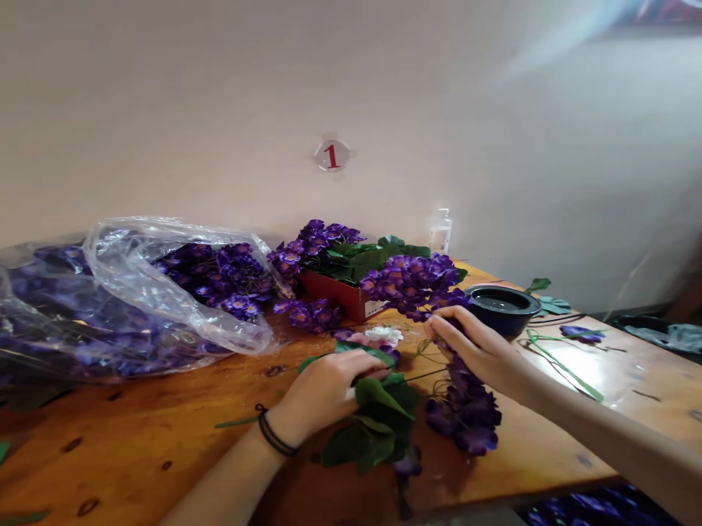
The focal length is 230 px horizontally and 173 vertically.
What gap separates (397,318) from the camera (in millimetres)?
508

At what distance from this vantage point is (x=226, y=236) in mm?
597

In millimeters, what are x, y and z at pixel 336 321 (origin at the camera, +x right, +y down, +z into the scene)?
(-32, 158, 469)

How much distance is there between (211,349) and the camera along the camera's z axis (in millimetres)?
385

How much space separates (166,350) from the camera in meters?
0.37

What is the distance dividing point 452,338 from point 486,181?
79.9 cm

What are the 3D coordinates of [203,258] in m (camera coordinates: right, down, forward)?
(-0.399, -0.017, 0.574)

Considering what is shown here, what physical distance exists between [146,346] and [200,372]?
108 millimetres

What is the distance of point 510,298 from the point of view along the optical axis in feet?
1.61

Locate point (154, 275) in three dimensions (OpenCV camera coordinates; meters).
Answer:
(-0.385, 0.032, 0.403)

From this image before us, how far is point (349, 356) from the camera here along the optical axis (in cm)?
25.0

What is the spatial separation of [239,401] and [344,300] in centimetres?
28.6

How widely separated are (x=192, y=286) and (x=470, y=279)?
2.468 feet

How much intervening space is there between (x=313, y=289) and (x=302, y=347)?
0.644 feet

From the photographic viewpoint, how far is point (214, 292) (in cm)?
54.2

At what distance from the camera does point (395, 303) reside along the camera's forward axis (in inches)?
15.71

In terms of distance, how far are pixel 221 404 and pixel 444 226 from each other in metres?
0.82

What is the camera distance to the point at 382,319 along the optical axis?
0.51 metres

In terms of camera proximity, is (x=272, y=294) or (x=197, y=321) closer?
(x=197, y=321)
